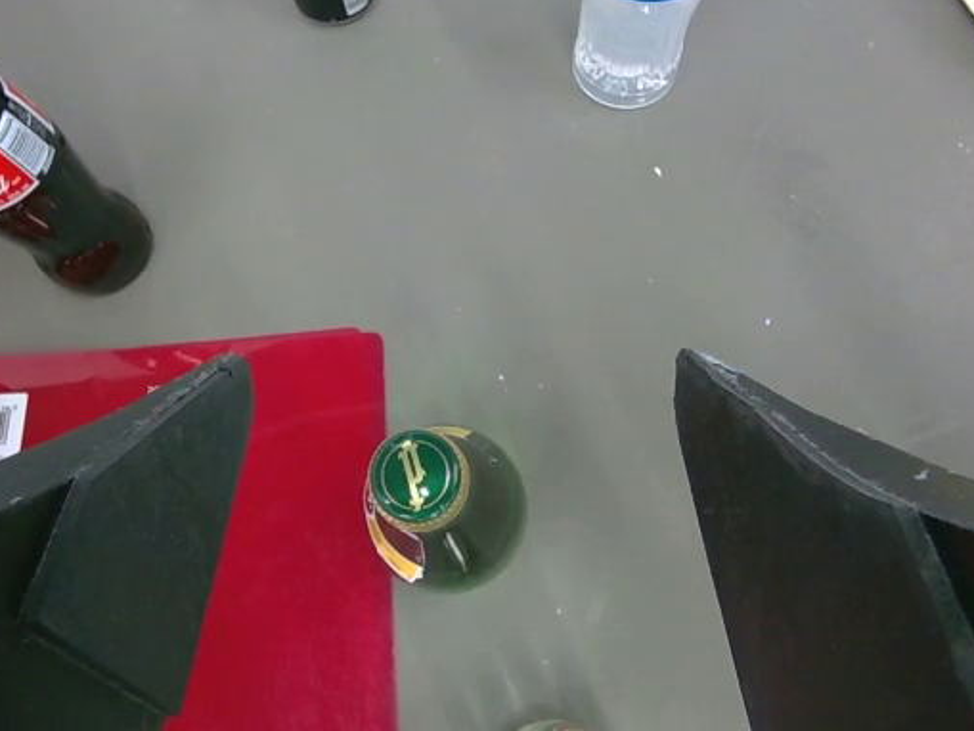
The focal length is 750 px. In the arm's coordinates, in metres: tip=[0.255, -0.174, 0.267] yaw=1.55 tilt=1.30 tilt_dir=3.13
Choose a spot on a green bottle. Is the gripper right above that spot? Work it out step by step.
Green bottle: pixel (442, 490)
Spot straight below the gripper: (475, 467)
Gap right in the image ≈ -0.008 m
Gap up in the image ≈ -0.014 m
Image right, in the arm's axes = (cos(yaw), sin(yaw)) = (cos(1.55), sin(1.55)) = (0.021, 1.000)
Image up, in the arm's axes = (-sin(yaw), cos(yaw)) = (-1.000, 0.021)
Move = gap right * image right + gap up * image up = -0.008 * (0.021, 1.000) + (-0.014) * (-1.000, 0.021) = (0.014, -0.008) m
Goal = tip + move = (0.255, -0.174) + (0.014, -0.008) = (0.269, -0.182) m
Length of the move = sqrt(0.014^2 + (-0.008)^2) = 0.016 m
Lined up (within 0.02 m)? 0.016 < 0.02, so yes
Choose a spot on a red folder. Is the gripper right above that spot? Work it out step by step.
Red folder: pixel (295, 655)
Spot straight below the gripper: (475, 467)
Gap right in the image ≈ -0.090 m
Gap up in the image ≈ -0.064 m
Image right, in the arm's axes = (cos(yaw), sin(yaw)) = (cos(1.55), sin(1.55)) = (0.021, 1.000)
Image up, in the arm's axes = (-sin(yaw), cos(yaw)) = (-1.000, 0.021)
Move = gap right * image right + gap up * image up = -0.090 * (0.021, 1.000) + (-0.064) * (-1.000, 0.021) = (0.062, -0.091) m
Goal = tip + move = (0.255, -0.174) + (0.062, -0.091) = (0.317, -0.265) m
Length of the move = sqrt(0.062^2 + (-0.091)^2) = 0.110 m
Lined up (within 0.02 m)? 0.110 >= 0.02, so no
